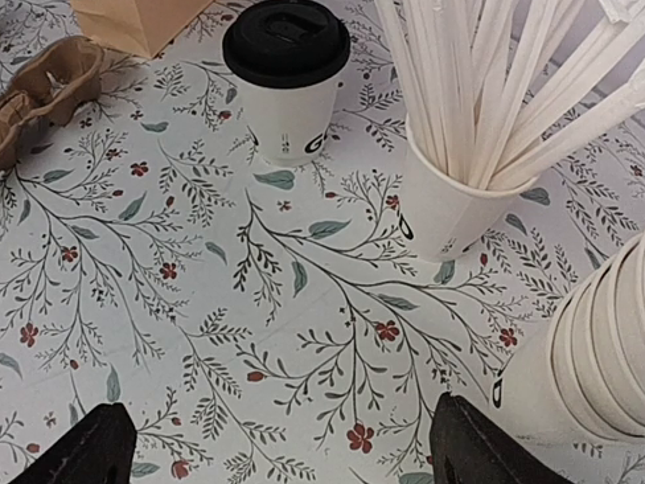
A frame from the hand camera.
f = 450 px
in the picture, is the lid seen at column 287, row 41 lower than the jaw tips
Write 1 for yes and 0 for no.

0

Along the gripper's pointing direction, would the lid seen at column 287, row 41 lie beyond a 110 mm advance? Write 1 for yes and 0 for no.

1

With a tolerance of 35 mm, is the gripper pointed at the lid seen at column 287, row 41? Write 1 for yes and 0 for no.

0

